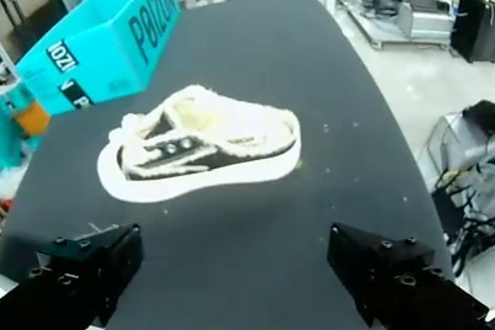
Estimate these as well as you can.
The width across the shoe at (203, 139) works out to 11.6 cm.
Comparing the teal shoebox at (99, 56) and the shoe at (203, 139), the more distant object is the teal shoebox.
